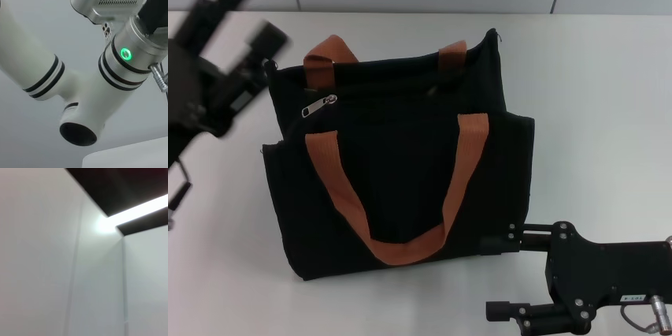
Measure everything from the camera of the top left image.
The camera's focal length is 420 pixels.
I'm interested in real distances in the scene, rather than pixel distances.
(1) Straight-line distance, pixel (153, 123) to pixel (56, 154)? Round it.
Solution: 21 cm
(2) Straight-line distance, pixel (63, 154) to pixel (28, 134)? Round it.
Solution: 8 cm
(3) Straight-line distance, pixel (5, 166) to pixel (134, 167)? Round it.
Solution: 29 cm
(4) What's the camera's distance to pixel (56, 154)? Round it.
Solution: 87 cm
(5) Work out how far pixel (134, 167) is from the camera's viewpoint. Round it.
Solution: 71 cm
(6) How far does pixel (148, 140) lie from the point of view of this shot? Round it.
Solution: 84 cm
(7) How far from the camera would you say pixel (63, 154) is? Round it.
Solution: 87 cm
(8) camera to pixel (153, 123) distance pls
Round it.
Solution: 86 cm
